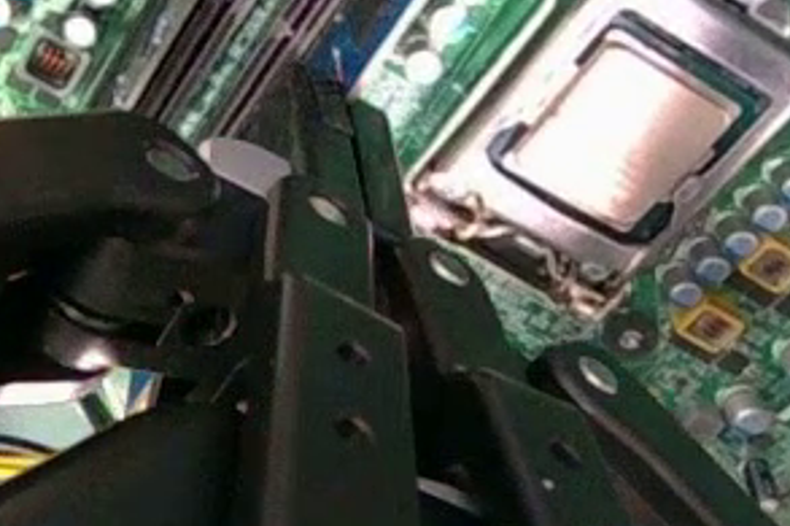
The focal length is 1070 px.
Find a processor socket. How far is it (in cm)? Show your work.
Pixel: (586, 149)
Endpoints: (486, 252), (732, 5)
Span in the image = √((732 − 486)² + (252 − 5)²) = 349 px
True span ≈ 6.4 cm
Depth = focal length × true span ÷ span in the image = 1070 × 6.4 ÷ 349 = 19.6 cm
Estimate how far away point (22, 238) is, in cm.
10.2
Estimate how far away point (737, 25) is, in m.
0.183
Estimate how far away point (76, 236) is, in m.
0.108
